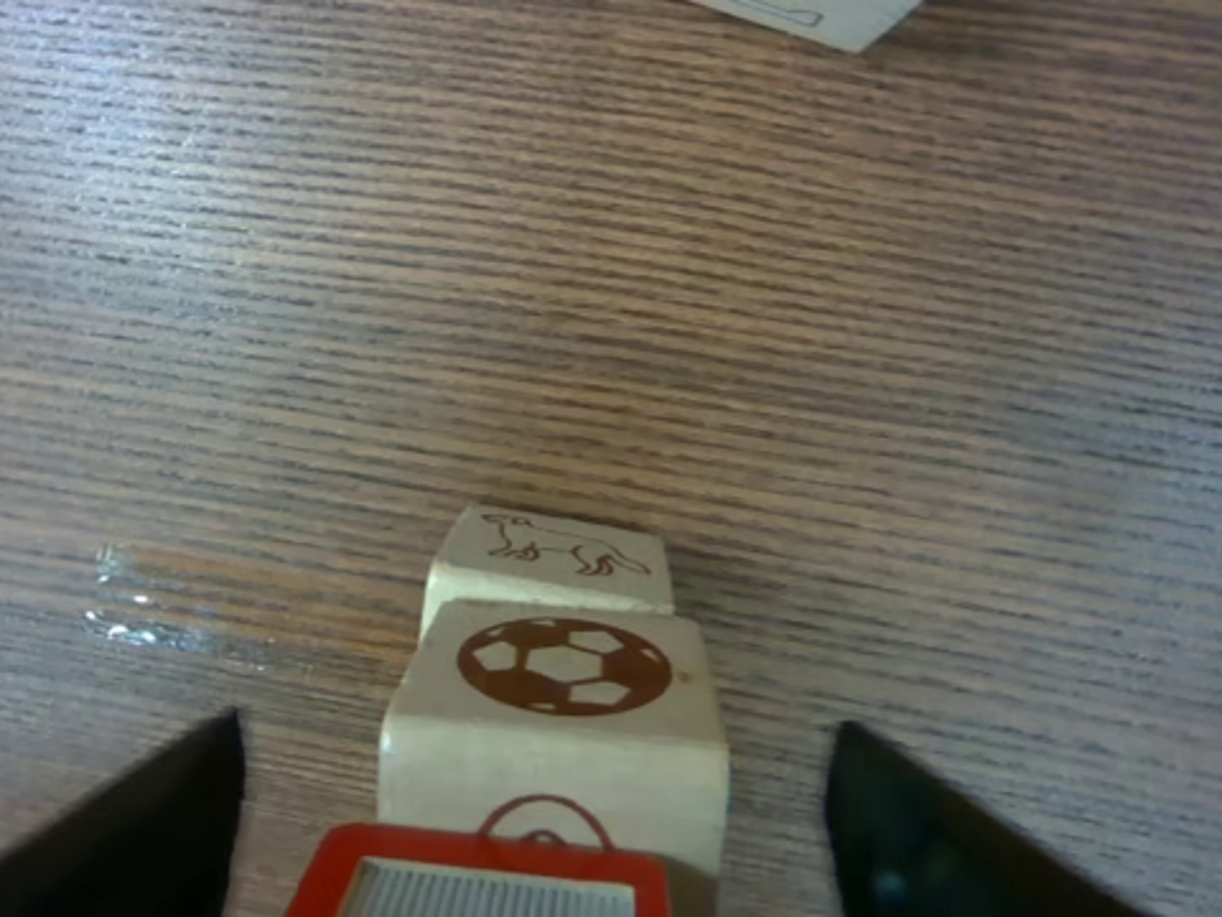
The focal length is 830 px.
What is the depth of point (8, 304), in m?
0.130
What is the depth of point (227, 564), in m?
0.136
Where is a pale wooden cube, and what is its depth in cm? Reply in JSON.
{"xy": [518, 556], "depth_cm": 10.9}
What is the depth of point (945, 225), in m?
0.114
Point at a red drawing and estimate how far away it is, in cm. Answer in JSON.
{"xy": [561, 666], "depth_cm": 8.7}
